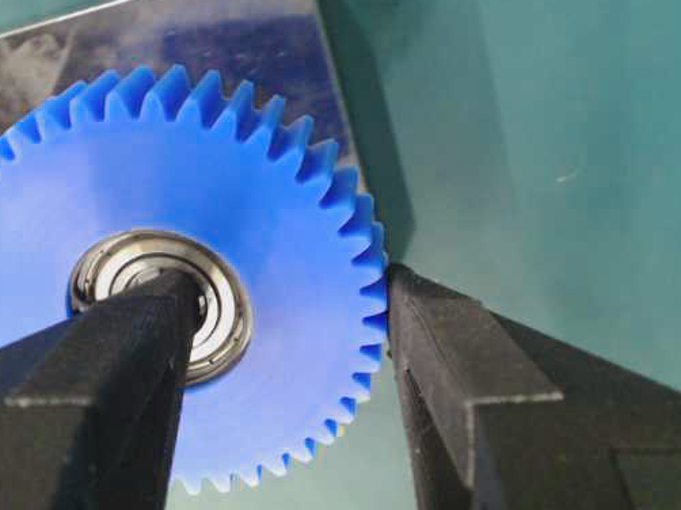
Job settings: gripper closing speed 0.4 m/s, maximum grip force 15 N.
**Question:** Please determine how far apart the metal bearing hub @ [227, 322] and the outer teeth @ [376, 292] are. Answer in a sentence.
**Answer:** The vector from the metal bearing hub @ [227, 322] to the outer teeth @ [376, 292] has a length of 2.7 centimeters.

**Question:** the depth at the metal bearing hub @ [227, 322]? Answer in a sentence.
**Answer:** From the lens, the metal bearing hub @ [227, 322] is about 15.8 centimeters away.

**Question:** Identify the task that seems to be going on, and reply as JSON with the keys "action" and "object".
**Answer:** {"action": "gripping", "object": "blue gear"}

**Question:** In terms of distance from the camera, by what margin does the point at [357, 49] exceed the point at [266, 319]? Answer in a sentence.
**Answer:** The difference in camera distance, the point at [357, 49] minus the point at [266, 319], is 7.6 centimeters.

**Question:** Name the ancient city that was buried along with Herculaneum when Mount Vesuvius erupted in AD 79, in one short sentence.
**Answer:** Pompeii was buried along with Herculaneum in that eruption.

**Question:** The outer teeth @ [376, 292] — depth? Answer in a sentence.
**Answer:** The depth at the outer teeth @ [376, 292] is 15.7 centimeters.

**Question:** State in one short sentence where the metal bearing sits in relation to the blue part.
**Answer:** The metal bearing is set in the middle of the blue gear.

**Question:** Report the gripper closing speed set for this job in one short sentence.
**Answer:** The gripper closing speed is set to 0.4 m/s.

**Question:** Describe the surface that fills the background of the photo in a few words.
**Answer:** A smooth, plain teal-green surface

